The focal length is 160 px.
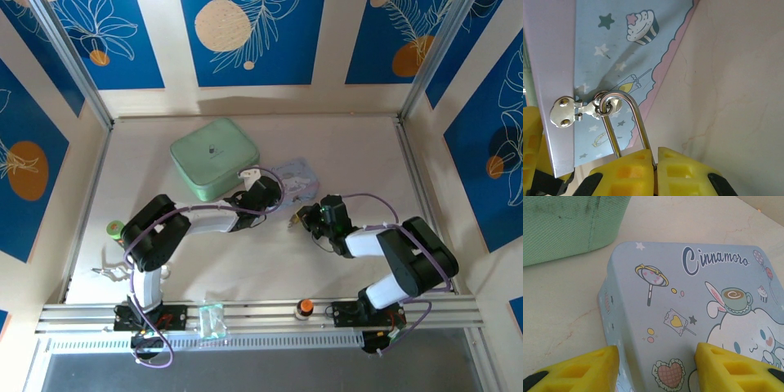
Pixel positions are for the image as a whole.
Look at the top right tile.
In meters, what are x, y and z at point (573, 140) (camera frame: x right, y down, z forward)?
(-0.054, 0.029, 0.109)

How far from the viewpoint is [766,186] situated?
0.069 metres

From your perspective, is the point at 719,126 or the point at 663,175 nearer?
the point at 663,175

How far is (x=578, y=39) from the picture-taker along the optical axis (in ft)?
0.229

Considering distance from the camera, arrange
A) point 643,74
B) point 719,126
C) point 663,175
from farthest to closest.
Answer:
point 643,74, point 719,126, point 663,175

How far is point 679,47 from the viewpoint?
10.0 cm

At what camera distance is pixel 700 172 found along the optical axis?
0.211 feet

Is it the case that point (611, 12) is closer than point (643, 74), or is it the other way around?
point (611, 12)

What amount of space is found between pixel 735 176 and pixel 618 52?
0.088 metres

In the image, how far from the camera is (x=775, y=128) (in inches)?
2.50

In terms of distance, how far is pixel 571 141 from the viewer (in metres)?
0.108

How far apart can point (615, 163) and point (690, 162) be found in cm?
3.3

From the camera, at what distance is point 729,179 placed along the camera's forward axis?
0.273 feet

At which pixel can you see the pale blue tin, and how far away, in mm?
(604, 49), 79 mm

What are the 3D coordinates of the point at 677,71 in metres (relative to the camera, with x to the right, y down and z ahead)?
(0.016, -0.017, 0.103)

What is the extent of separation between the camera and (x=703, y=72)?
87mm

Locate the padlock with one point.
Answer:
(640, 122)

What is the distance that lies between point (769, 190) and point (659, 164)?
48 millimetres
